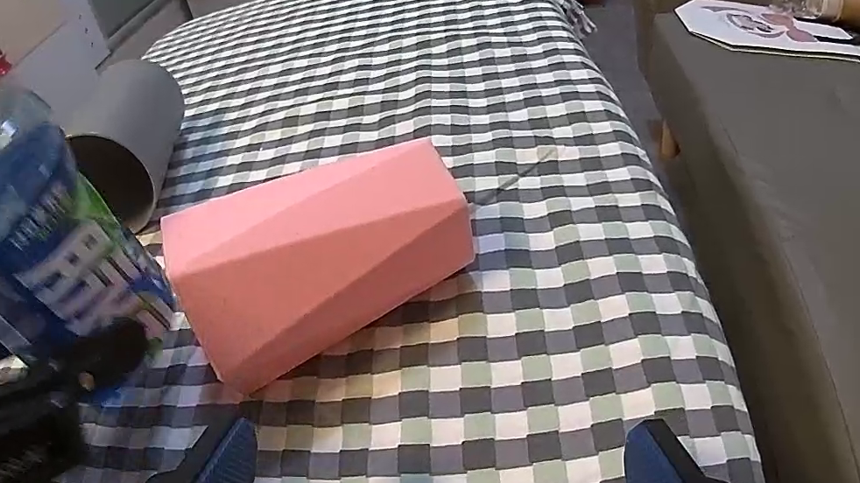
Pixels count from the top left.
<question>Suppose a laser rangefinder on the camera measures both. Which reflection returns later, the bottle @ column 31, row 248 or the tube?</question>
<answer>the tube</answer>
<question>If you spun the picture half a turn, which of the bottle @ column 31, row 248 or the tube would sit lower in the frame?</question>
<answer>the tube</answer>
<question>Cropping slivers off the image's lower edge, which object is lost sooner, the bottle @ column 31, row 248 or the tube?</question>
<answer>the bottle</answer>
